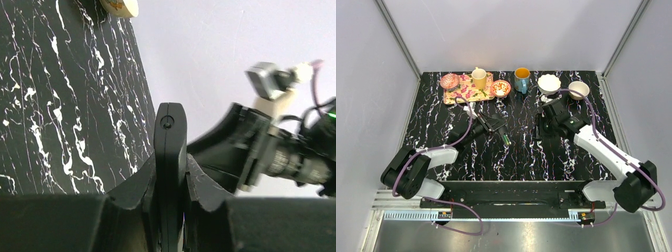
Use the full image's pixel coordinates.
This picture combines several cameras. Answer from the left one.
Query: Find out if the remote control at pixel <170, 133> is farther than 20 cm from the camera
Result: no
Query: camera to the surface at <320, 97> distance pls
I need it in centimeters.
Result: around 67.4 cm
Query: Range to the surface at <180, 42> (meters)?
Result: around 0.737 m
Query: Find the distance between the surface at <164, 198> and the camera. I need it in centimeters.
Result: around 9.9 cm
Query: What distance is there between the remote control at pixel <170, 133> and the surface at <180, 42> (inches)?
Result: around 27.6 in
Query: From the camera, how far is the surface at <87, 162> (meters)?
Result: around 0.363 m
